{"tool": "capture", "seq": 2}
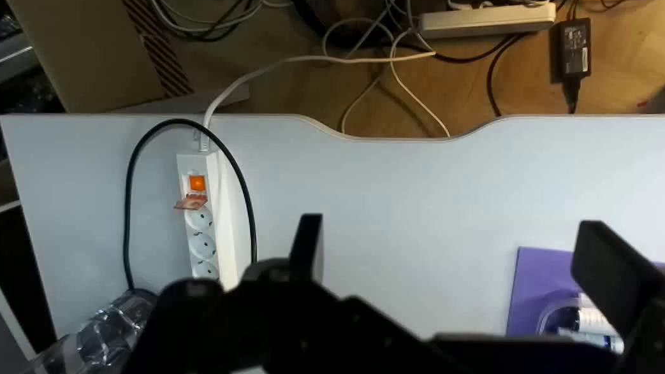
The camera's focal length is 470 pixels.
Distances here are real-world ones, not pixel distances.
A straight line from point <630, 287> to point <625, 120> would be 17.3 inches long.
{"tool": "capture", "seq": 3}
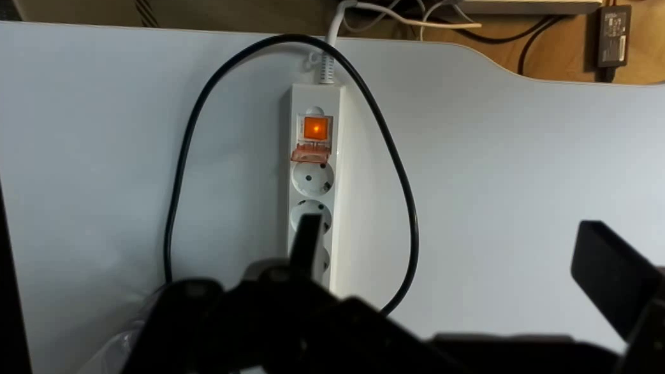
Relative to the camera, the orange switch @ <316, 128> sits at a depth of 16.8 inches.
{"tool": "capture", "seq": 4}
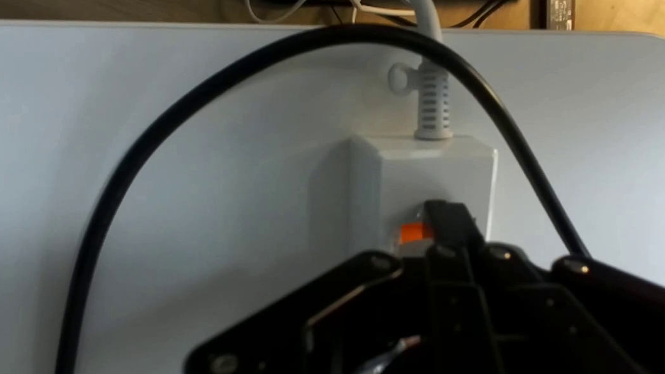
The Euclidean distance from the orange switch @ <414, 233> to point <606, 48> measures 5.1 inches.
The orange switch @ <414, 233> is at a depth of 6.7 inches.
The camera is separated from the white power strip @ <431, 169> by 6.4 inches.
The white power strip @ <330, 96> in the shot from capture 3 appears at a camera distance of 16.3 inches.
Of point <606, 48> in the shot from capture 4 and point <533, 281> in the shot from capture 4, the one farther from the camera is point <606, 48> in the shot from capture 4.
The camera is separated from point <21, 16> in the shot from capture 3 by 28.6 inches.
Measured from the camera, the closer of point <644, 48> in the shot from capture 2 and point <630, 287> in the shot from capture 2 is point <630, 287> in the shot from capture 2.
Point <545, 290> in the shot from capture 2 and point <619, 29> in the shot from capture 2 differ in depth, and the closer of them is point <545, 290> in the shot from capture 2.
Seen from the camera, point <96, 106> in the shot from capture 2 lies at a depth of 42.2 inches.
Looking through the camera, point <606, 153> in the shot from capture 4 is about 8.6 inches away.
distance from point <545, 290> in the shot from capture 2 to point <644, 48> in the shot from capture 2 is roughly 33.2 inches
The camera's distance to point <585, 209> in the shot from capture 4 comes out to 8.9 inches.
